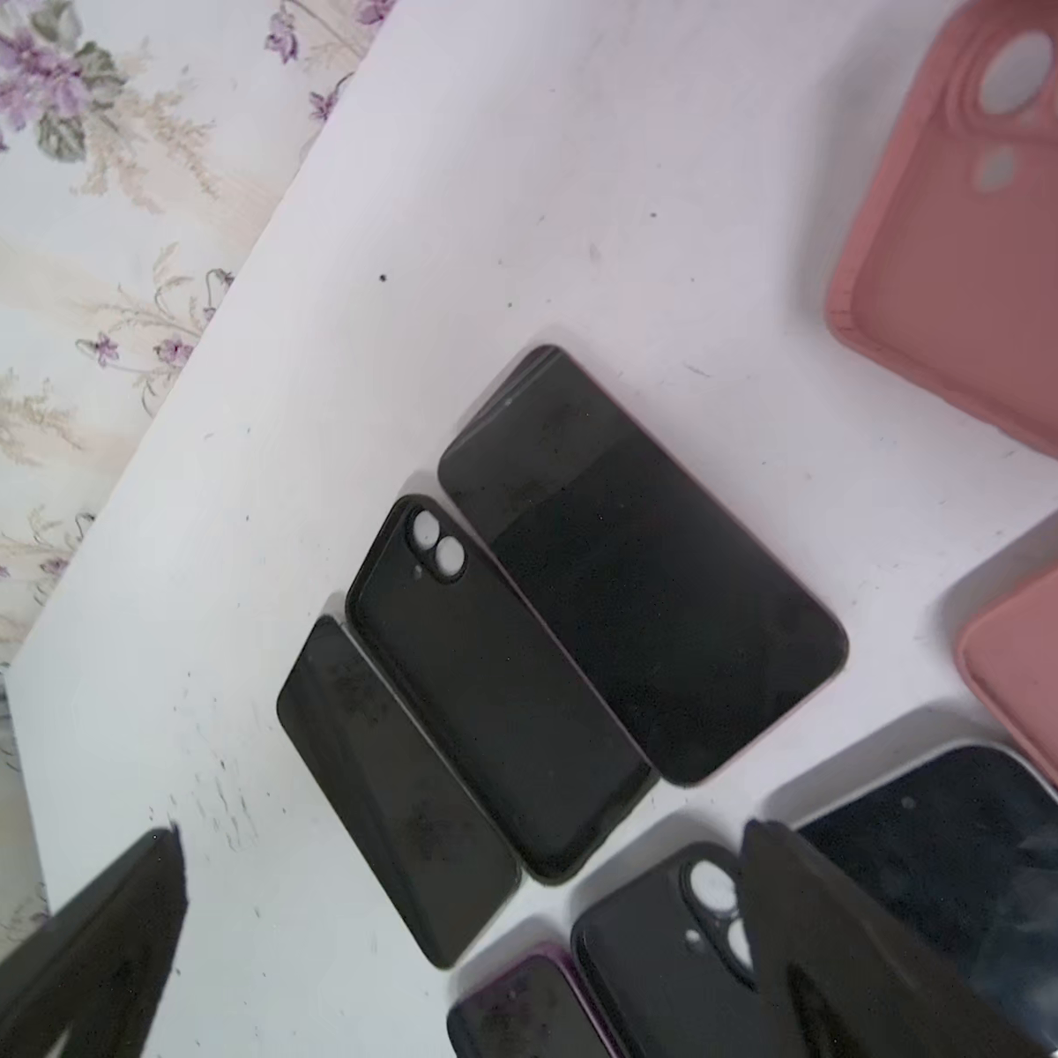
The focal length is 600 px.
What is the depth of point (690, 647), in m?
0.200
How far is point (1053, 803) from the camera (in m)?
0.146
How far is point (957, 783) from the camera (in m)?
0.156
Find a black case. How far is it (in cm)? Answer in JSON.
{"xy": [509, 711], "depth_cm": 24.2}
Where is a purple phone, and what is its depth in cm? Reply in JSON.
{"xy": [526, 1016], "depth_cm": 22.4}
